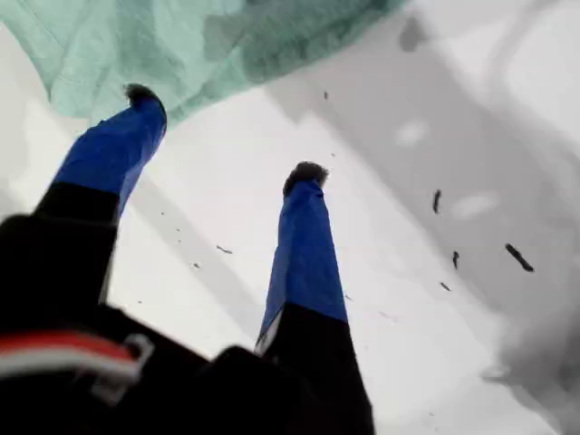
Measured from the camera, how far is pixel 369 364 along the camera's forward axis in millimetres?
303

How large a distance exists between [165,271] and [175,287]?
16mm

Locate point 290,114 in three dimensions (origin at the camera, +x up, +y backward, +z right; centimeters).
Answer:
(5.3, -22.8, 0.2)

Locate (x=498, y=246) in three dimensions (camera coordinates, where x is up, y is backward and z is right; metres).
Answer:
(-0.014, -0.217, 0.102)

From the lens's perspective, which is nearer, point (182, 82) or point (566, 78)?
point (566, 78)

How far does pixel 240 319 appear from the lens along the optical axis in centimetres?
34.3

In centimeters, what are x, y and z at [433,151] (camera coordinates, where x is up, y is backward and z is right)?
(3.0, -20.5, 6.7)

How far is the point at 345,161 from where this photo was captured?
0.228 meters

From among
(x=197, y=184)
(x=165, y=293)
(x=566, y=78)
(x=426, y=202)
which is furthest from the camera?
(x=165, y=293)

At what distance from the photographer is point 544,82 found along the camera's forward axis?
0.563ft

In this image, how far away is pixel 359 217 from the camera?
243 millimetres

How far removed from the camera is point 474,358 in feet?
0.859

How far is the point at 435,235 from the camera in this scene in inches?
9.02

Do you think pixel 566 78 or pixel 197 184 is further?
pixel 197 184

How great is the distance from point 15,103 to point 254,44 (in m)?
0.217

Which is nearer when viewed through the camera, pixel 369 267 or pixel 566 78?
pixel 566 78

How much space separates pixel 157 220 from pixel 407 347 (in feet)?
0.631

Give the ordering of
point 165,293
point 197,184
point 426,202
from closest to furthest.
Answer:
point 426,202 < point 197,184 < point 165,293

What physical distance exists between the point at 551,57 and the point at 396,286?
139mm

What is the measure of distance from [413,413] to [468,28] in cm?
25.1

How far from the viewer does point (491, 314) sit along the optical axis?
0.239m

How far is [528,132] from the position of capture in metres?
0.183
